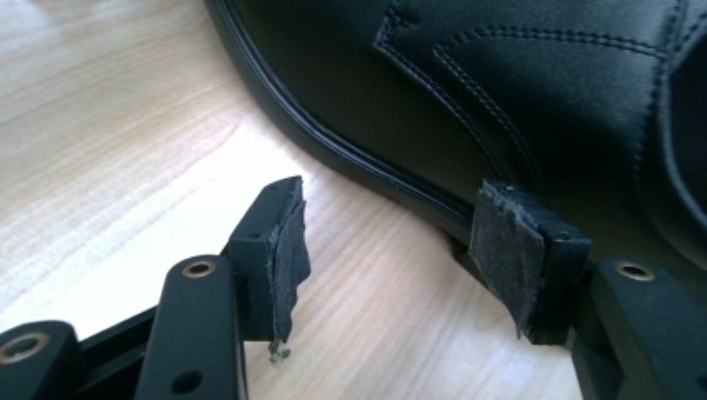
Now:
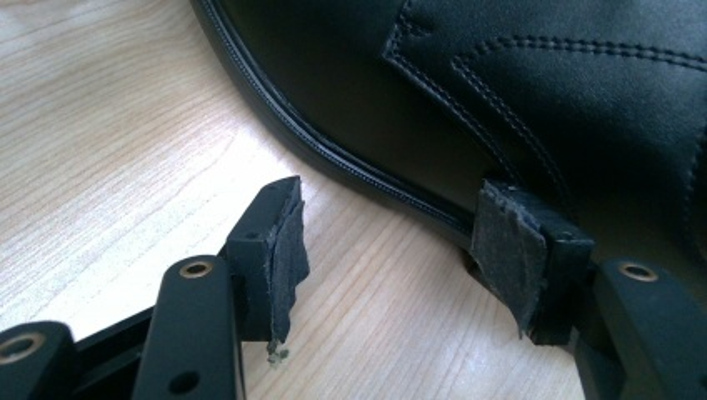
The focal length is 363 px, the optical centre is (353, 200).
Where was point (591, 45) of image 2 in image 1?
[554, 34]
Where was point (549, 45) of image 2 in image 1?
[518, 34]
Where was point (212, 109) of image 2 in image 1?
[219, 98]
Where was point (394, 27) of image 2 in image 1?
[384, 20]
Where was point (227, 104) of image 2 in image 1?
[234, 94]
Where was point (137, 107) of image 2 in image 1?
[151, 93]
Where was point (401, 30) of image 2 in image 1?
[390, 23]
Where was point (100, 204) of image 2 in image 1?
[113, 177]
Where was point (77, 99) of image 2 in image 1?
[97, 83]
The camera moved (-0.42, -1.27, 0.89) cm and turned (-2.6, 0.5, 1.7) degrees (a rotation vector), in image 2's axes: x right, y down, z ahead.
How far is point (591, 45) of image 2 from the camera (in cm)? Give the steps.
Same point in image 1: (554, 34)
Lens distortion: small
Without the rotation = (554, 34) rotated by (2.6, -0.5, -1.7) degrees = (549, 8)
Disparity in x = 549 - 591 = -42 px
Pixels from centre = 549 - 353 = 196 px
Depth = (focal length × move right - pixels from centre × move ahead) / disparity = (363 × (-0.42) - 196 × 0.89) / (-42) = (-152.46 - 174.44) / (-42) = -326.9 / (-42) = 7.8 cm
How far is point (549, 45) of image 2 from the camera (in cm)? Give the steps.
Same point in image 1: (518, 34)
Lens distortion: small
Without the rotation = (518, 34) rotated by (2.6, -0.5, -1.7) degrees = (513, 9)
Disparity in x = 513 - 549 = -36 px
Pixels from centre = 513 - 353 = 160 px
Depth = (focal length × move right - pixels from centre × move ahead) / disparity = (363 × (-0.42) - 160 × 0.89) / (-36) = (-152.46 - 142.4) / (-36) = -294.86 / (-36) = 8.2 cm
